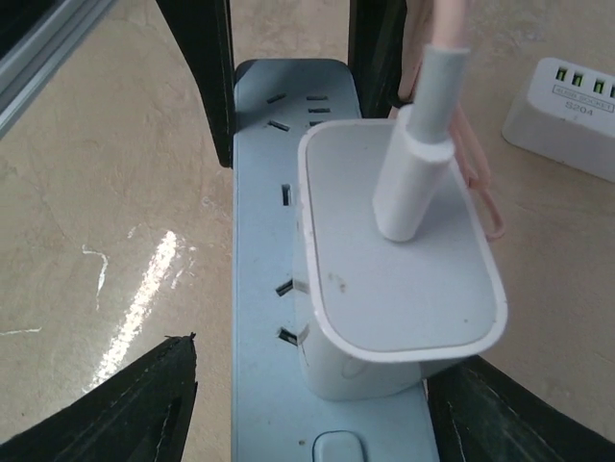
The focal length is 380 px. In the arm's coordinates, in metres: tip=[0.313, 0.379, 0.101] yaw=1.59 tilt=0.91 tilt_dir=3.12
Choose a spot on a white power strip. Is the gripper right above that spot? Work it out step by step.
White power strip: pixel (560, 119)
Going straight down, the gripper lands at: (310, 360)
Error right in the image ≈ 0.145 m
Error up in the image ≈ 0.136 m
Image right, in the arm's axes = (cos(yaw), sin(yaw)) = (cos(1.59), sin(1.59)) = (-0.019, 1.000)
Image up, in the arm's axes = (-sin(yaw), cos(yaw)) = (-1.000, -0.019)
Move = error right × image right + error up × image up = 0.145 × (-0.019, 1.000) + 0.136 × (-1.000, -0.019) = (-0.139, 0.142) m
Target = tip + move = (0.313, 0.379) + (-0.139, 0.142) = (0.174, 0.521) m
Distance to move = √((-0.139)² + 0.142²) = 0.199 m
Lined up (within 0.02 m)? 0.199 ≥ 0.02, so no
